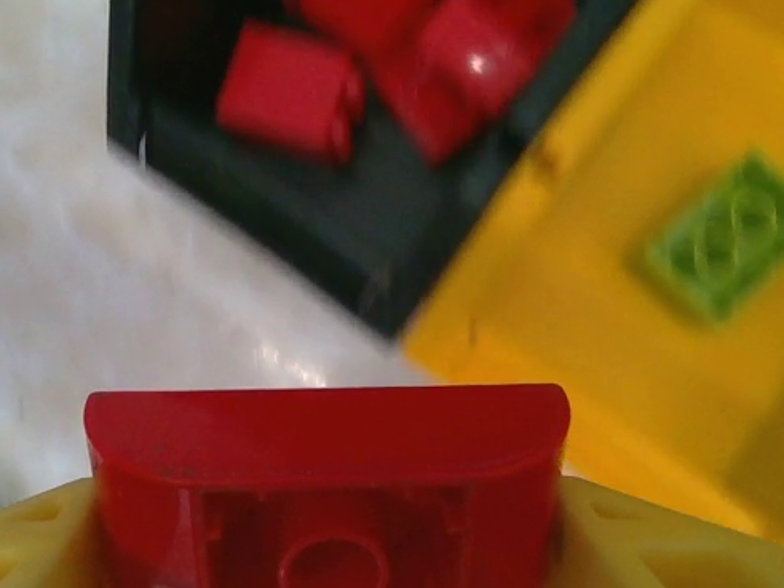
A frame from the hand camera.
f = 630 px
Measure the sideways offset of the lime green lego seen at (722,248) from the jaws.
a) right by 4.9 inches
b) left by 4.9 inches

a) right by 4.9 inches

how much further does the gripper need to advance to be level with the lime green lego seen at (722,248)
a) 4.3 inches
b) 1.7 inches
c) 2.7 inches

a) 4.3 inches

